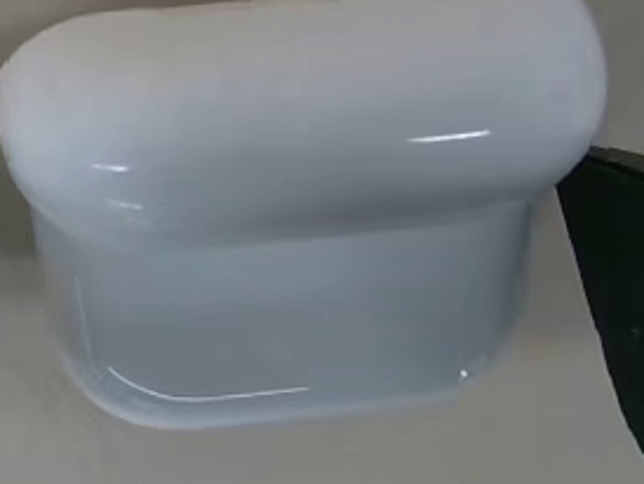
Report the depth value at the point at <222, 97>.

Approx. 7.5cm

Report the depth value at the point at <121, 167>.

Approx. 7.4cm

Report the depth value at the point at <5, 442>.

Approx. 11.2cm

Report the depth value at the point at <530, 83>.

Approx. 7.7cm

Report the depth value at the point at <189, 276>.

Approx. 9.3cm

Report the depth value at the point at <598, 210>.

Approx. 9.5cm

